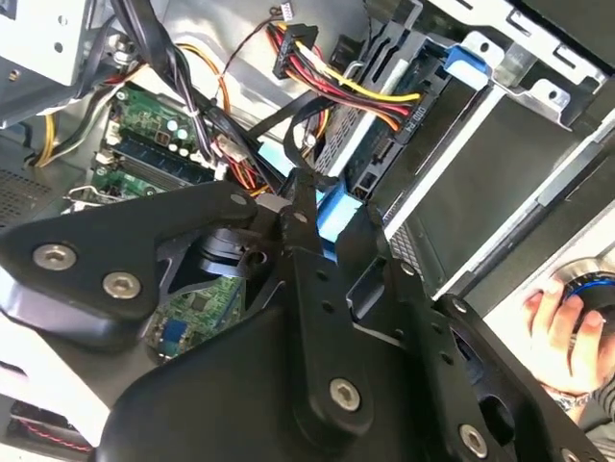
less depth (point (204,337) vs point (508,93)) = point (508,93)
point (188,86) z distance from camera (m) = 0.232
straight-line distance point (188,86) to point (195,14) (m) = 0.082
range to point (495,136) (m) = 0.242
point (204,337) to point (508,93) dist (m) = 0.387
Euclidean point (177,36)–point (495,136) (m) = 0.237
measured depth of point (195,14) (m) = 0.276
